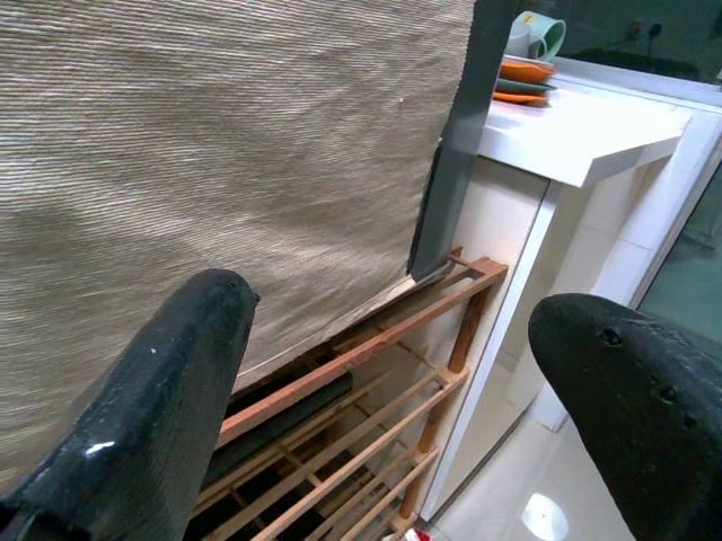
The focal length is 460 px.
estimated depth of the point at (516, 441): 1.113 m
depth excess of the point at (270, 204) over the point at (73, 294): 0.059 m
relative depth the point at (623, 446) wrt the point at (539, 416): -1.107 m
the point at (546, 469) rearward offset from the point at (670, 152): 0.210 m
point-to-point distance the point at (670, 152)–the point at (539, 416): 0.695 m
